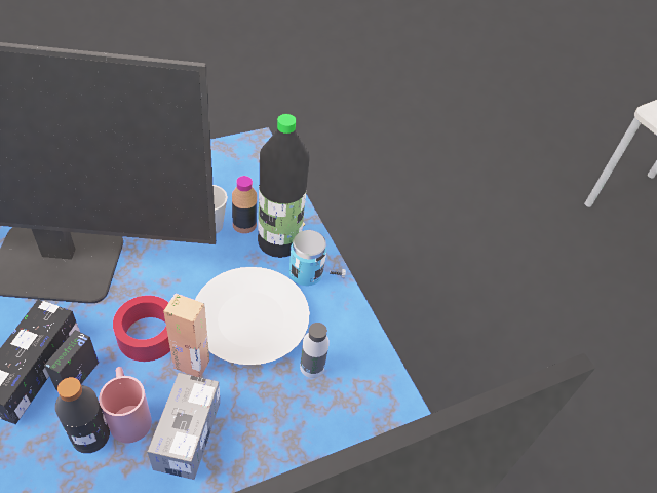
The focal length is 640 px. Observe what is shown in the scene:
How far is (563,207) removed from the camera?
2.515 meters

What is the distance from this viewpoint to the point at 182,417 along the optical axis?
967mm

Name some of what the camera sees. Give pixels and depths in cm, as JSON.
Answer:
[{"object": "plate", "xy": [254, 315], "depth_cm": 117.7}, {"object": "bottle", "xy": [244, 205], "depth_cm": 124.4}, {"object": "monitor", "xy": [97, 164], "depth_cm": 100.9}]

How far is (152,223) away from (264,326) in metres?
0.269

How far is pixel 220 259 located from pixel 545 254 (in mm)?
1485

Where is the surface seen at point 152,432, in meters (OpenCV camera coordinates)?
(-0.281, 0.297, 1.022)

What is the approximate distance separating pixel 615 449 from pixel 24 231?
168.6cm

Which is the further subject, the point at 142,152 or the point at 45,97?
the point at 142,152

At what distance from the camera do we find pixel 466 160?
8.659ft

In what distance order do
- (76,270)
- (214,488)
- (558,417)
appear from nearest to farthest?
(214,488) → (76,270) → (558,417)

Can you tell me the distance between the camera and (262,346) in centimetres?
113.7

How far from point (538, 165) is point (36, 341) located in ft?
7.112

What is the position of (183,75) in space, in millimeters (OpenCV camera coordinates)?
(-198, -234, 876)

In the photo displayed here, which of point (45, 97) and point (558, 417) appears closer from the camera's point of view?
point (45, 97)

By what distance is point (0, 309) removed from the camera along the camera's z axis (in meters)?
1.139

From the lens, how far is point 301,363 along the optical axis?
1.102 m

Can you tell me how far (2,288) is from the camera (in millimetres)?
1156

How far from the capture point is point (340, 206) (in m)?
2.401
